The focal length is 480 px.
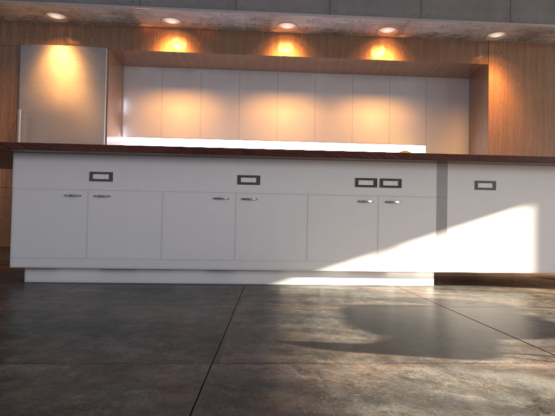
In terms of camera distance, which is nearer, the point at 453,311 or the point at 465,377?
the point at 465,377

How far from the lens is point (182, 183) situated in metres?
3.42

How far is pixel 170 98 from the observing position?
6067 millimetres

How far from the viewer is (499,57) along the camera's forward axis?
5771 millimetres

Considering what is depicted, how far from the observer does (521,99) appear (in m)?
5.78

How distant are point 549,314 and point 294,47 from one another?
4.30 metres

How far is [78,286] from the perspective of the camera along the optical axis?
3174 mm

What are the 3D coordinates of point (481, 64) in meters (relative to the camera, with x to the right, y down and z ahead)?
(2.21, -1.86, 5.78)

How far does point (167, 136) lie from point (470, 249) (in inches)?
160

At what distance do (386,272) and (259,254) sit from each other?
0.95 metres

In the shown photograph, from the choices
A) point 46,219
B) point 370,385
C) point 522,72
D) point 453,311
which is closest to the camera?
point 370,385

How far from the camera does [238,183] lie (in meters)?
3.44

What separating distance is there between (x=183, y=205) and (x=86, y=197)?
676 millimetres

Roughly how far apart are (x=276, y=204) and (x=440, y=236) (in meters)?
1.23

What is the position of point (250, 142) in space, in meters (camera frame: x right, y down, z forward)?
(-0.63, -1.00, 6.35)

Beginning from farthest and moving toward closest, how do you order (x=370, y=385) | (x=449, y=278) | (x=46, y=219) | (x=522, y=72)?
(x=522, y=72) → (x=449, y=278) → (x=46, y=219) → (x=370, y=385)

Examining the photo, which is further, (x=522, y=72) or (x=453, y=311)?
(x=522, y=72)

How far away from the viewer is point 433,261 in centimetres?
352

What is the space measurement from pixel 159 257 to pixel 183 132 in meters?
3.03

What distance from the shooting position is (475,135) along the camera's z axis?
20.0ft

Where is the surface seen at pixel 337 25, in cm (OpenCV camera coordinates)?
(45, -217, 539)

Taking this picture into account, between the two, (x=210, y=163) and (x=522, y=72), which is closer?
(x=210, y=163)

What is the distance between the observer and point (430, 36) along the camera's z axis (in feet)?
18.5
